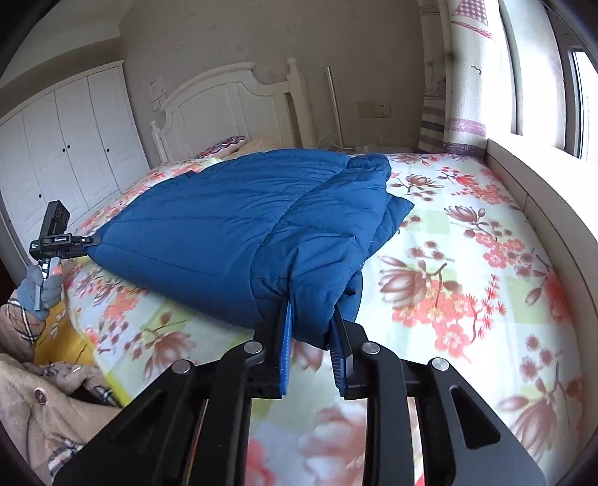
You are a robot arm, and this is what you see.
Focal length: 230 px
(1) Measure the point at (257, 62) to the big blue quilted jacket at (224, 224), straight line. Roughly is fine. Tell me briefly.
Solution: Best guess: 136 centimeters.
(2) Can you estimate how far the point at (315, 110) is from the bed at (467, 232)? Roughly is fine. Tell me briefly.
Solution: About 113 centimeters apart.
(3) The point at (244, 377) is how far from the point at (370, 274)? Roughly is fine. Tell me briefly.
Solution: Roughly 16 centimeters in a straight line.
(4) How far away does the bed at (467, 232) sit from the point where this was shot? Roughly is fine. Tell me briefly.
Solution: That's 22 centimeters.
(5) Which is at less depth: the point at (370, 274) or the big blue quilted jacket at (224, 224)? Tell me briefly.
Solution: Looks like the big blue quilted jacket at (224, 224).
